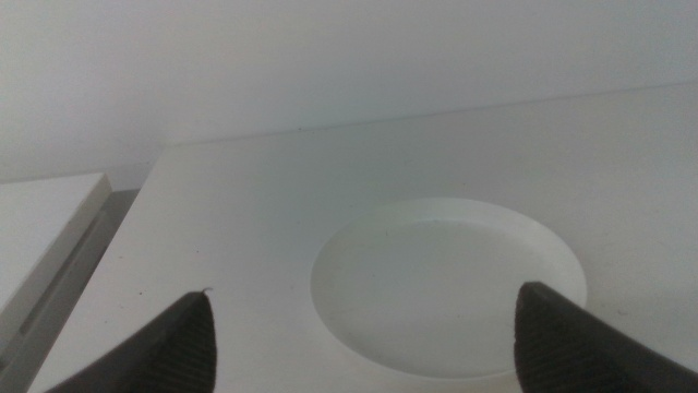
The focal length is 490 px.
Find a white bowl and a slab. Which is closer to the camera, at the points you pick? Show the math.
White bowl: pixel (447, 285), depth: about 34.8 cm
Slab: pixel (45, 228), depth: about 46.8 cm
Comparison: 34.8 < 46.8
Closer: white bowl
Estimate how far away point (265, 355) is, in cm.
31.3
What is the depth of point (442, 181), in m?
0.474
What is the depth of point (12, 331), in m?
0.374
